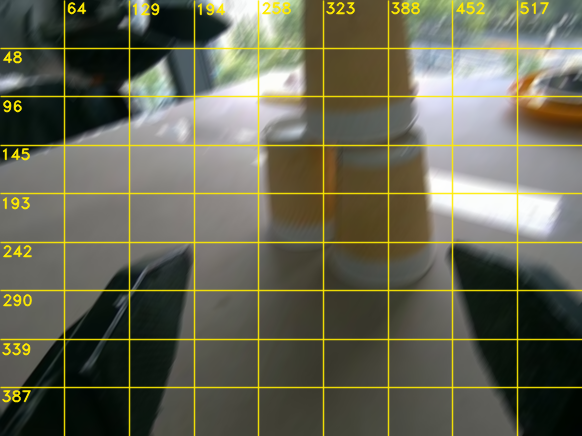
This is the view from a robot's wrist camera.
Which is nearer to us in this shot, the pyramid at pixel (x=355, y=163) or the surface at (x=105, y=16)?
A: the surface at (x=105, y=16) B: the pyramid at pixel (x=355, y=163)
B
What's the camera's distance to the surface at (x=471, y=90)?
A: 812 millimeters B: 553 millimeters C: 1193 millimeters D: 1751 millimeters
B
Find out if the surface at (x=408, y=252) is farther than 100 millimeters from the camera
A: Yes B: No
A
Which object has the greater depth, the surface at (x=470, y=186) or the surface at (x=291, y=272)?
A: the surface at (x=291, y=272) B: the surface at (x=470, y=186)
B
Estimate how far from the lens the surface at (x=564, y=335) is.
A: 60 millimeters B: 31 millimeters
A
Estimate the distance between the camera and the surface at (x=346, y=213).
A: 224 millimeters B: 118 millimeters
A
